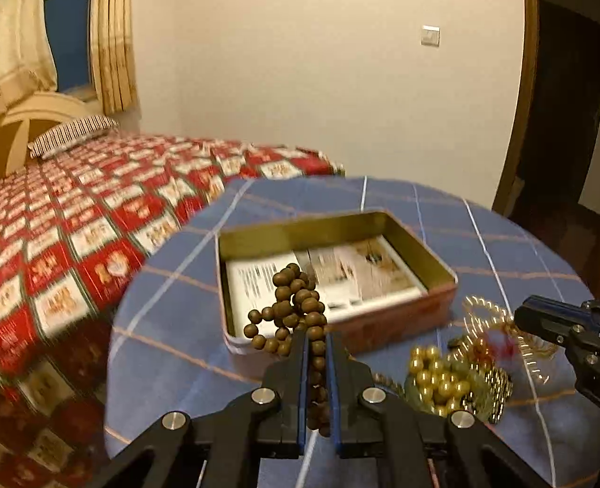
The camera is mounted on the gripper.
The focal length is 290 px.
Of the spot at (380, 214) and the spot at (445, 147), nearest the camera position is the spot at (380, 214).
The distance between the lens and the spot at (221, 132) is 2.05 metres.
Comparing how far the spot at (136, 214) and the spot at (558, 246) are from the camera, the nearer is the spot at (136, 214).
